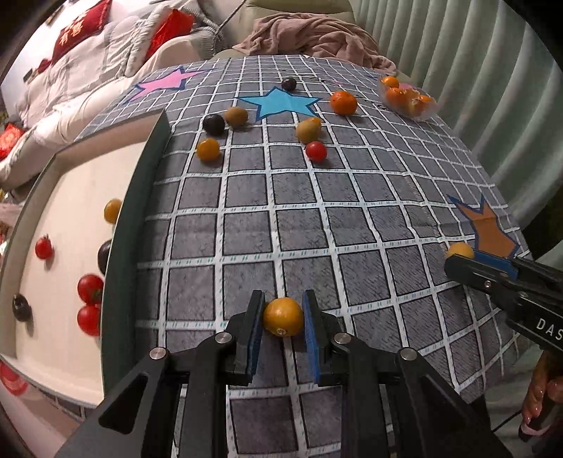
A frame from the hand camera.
Relative to the camera, point (114,284) sits at a depth of 10.1 cm.
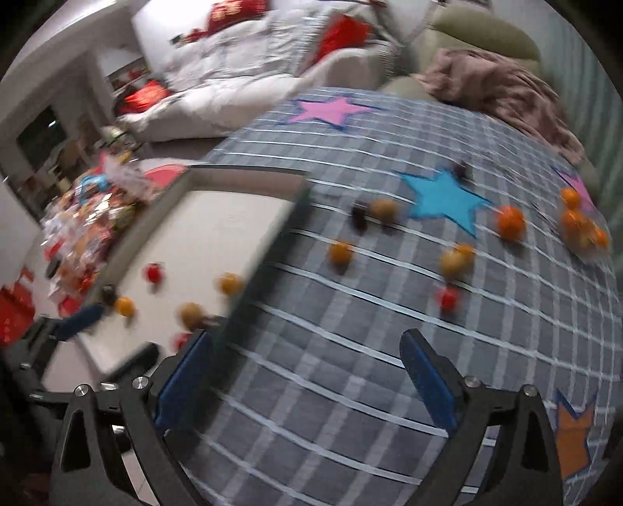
Relative to the camera, point (250,240) sits at a depth of 24.8 cm.
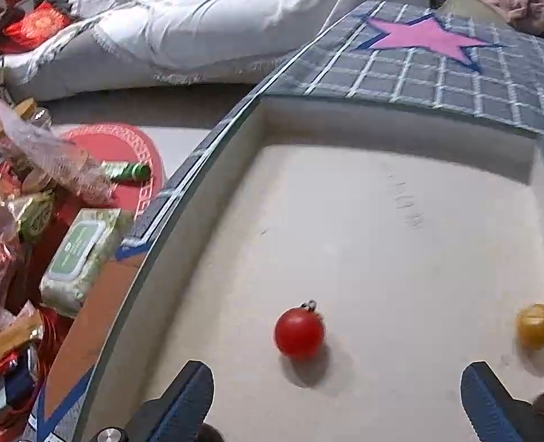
Relative to the camera, point (110,405) sits at a depth of 12.9 cm.
